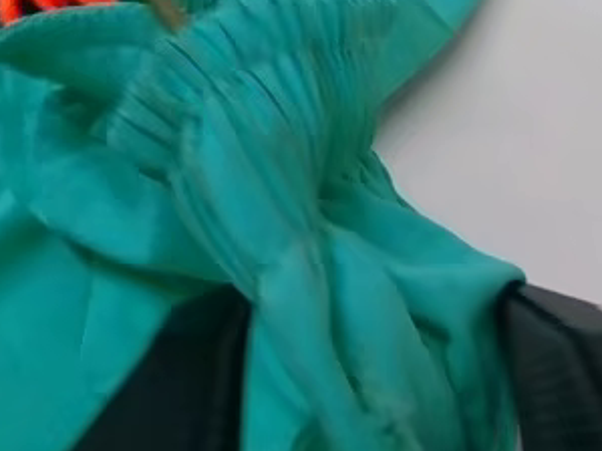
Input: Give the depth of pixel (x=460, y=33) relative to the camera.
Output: 11.0 in or so.
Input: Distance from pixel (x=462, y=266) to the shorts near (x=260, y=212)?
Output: That's roughly 1.0 in.
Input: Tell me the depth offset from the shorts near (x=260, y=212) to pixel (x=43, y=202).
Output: Pixel (x=43, y=202) sits 4.3 in further back.
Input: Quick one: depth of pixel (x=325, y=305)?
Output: It's about 3.3 in away.
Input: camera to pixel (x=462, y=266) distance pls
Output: 3.7 in.
